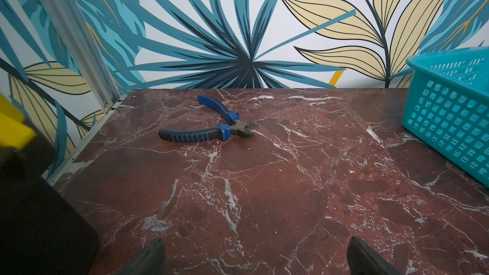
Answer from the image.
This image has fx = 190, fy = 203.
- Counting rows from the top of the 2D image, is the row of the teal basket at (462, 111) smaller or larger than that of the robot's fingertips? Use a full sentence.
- The row number is smaller for the teal basket at (462, 111).
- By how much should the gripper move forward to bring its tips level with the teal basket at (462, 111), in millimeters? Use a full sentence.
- Depth-wise, along the approach, the teal basket at (462, 111) lies in front of the fingers by 168 mm.
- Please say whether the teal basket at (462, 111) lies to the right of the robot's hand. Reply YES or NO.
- YES.
